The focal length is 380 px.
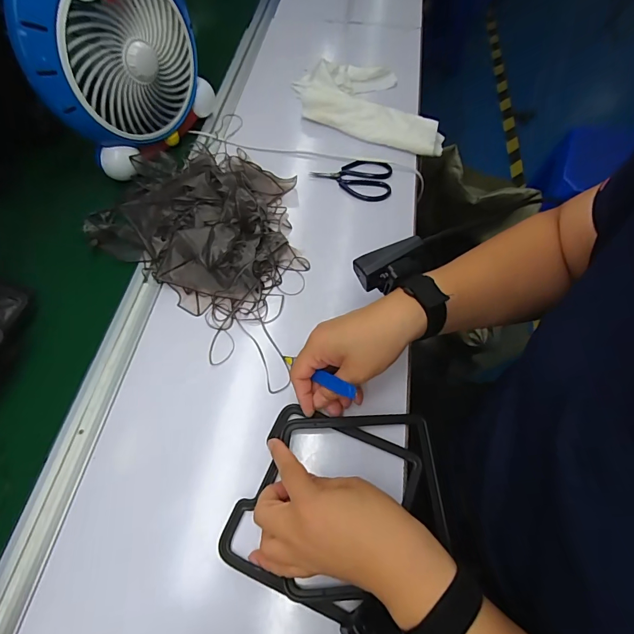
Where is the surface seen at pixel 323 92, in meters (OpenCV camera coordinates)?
(0.010, -0.354, 0.605)

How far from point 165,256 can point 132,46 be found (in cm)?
25.4

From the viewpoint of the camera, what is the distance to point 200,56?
1222 mm

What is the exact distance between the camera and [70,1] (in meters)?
0.401

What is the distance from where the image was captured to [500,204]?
0.848 metres

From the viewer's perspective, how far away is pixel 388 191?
1.765ft

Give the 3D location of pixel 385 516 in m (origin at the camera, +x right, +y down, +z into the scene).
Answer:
(0.050, 0.145, 0.280)

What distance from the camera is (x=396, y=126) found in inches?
22.58

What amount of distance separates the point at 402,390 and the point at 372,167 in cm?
33.3

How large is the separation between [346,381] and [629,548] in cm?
21.1

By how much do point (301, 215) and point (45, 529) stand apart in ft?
1.499

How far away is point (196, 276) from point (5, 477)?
0.268m

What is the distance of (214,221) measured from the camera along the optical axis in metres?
0.473

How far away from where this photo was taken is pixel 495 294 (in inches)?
14.40

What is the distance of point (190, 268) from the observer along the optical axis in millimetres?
451

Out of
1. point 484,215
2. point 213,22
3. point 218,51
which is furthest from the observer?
point 218,51

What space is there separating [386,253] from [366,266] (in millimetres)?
25

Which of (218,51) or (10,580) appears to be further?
(218,51)

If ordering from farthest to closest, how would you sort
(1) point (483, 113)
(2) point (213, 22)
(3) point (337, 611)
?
(1) point (483, 113)
(2) point (213, 22)
(3) point (337, 611)

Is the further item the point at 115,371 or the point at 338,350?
the point at 115,371

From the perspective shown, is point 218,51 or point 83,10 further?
point 218,51

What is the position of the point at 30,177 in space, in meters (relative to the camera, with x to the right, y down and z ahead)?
(-0.431, -0.210, 0.579)

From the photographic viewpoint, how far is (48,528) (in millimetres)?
340
